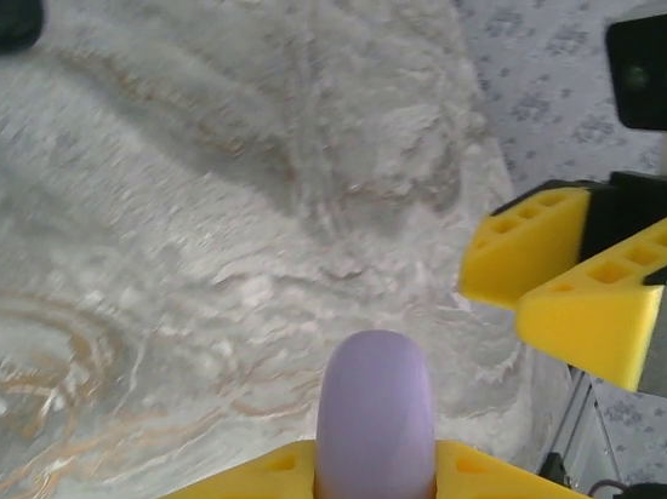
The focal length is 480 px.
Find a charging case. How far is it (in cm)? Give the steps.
Position in the image: (375, 400)
Edge pixels: (317, 455), (434, 455)
Span in the image = 434 - 317 = 117 px
Physical span ≈ 1.9 cm
Depth = focal length * physical span / span in the image = 480 * 1.9 / 117 = 7.8 cm
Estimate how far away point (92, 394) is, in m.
0.185
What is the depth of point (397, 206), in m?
0.384
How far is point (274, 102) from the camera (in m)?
0.297
